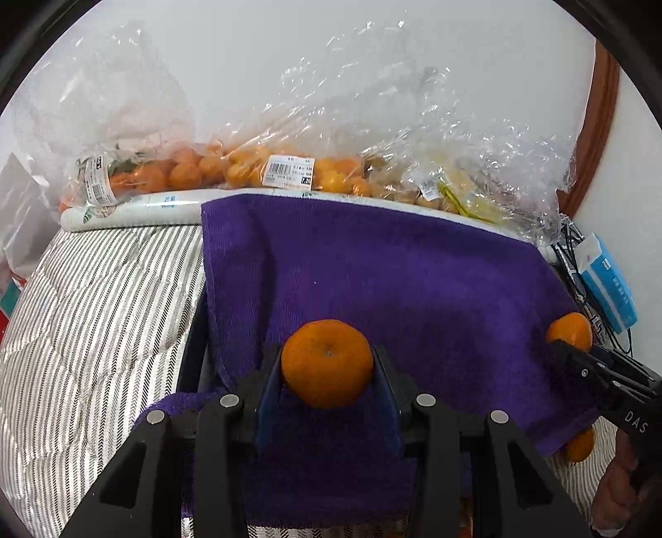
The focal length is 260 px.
- Next, the distance between the purple terry towel at (393, 282) and pixel (187, 184). Roughly is fine. It may not be in the frame, in which case answer 'NOT_FOUND'.
- 235 mm
- Estimate how far from the lens pixel (385, 279) is. Roughly is fine.
- 194 mm
